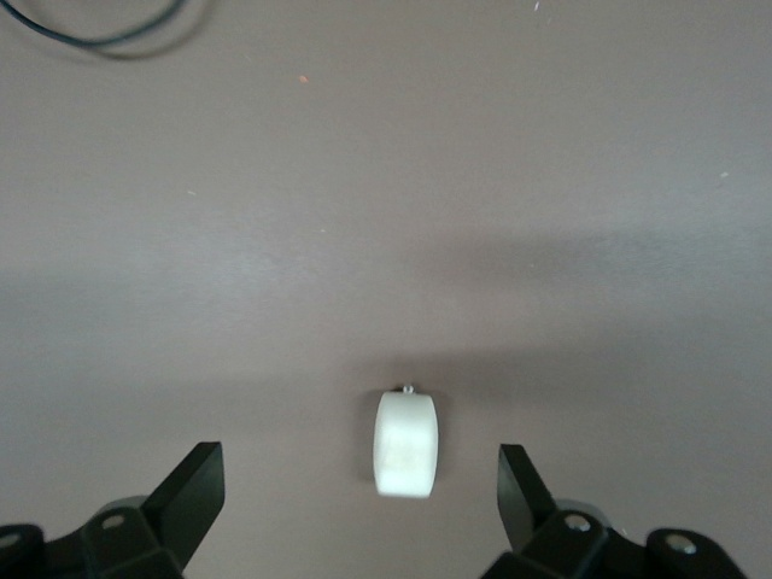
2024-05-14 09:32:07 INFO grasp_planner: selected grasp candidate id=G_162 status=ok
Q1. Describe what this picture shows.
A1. A small white barrel-shaped object with a metal tip lies on a plain grey surface between two black gripper fingers, with part of a dark cable at the upper left.

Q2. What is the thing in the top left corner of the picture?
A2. A dark, curved cable

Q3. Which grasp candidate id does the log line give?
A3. The grasp candidate id is G_162.

Q4. How distant is the spot at 405,442 from the gripper fingertips?
A4. Measured at the fingertips, my distance to the spot at 405,442 is 0.113 m.

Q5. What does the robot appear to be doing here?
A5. Reaching for a small object

